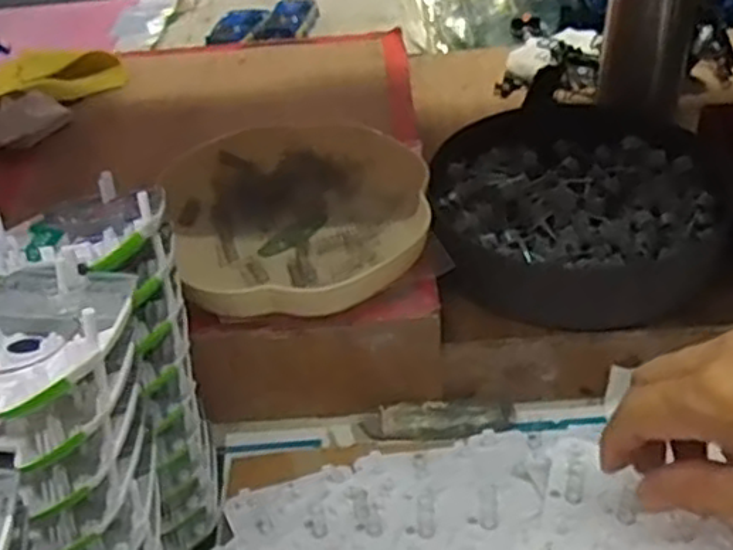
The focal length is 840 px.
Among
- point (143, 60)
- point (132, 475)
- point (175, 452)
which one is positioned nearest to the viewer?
point (132, 475)

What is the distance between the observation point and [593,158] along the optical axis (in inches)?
27.32

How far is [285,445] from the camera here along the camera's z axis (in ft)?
1.920

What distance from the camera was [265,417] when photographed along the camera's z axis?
0.598m

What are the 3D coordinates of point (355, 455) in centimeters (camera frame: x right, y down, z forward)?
(-0.8, 12.2, 56.7)

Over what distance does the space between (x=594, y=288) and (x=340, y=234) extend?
0.176 meters

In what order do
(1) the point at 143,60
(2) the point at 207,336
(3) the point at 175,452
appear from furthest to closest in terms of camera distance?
(1) the point at 143,60 → (2) the point at 207,336 → (3) the point at 175,452

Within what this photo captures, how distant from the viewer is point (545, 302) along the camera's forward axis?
559 millimetres

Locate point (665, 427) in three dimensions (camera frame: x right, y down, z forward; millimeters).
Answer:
(122, 62, 348)

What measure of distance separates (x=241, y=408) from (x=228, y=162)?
19.2 cm

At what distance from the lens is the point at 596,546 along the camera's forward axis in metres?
0.408

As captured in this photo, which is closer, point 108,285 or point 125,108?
point 108,285

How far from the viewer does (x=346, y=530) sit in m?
0.469

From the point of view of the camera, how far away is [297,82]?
80.6cm

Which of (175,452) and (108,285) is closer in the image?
(108,285)

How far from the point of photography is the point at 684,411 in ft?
1.097

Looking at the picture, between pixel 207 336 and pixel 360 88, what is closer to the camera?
pixel 207 336

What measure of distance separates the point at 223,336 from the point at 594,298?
0.244 m

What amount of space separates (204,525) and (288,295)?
0.153m

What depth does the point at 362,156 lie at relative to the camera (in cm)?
64.5

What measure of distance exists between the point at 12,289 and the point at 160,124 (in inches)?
15.42

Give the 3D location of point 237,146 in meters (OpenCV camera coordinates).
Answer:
(-0.101, -0.101, 0.656)

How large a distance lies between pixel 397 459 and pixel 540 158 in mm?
285
